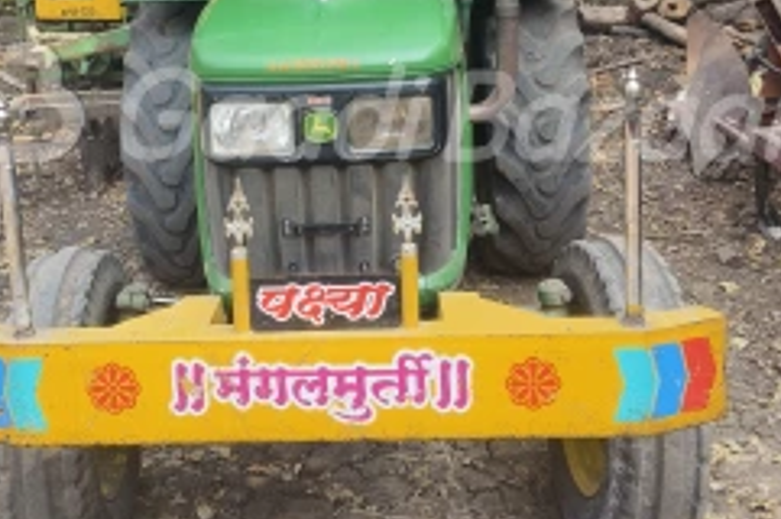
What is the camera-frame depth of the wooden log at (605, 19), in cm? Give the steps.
Edges: (579, 18), (630, 19)
True span across the line of sight ~ 39.2 cm
Span in pixels = sqrt((630 - 579)**2 + (19 - 18)**2) = 51 px
Focal length ~ 1080 px
Depth = focal length * true span / span in pixels = 1080 * 39.2 / 51 = 830.1 cm
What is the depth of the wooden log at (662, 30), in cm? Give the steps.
Edges: (637, 17), (687, 40)
True span across the line of sight ~ 40.7 cm
Span in pixels = sqrt((687 - 637)**2 + (40 - 17)**2) = 55 px
Depth = focal length * true span / span in pixels = 1080 * 40.7 / 55 = 799.2 cm
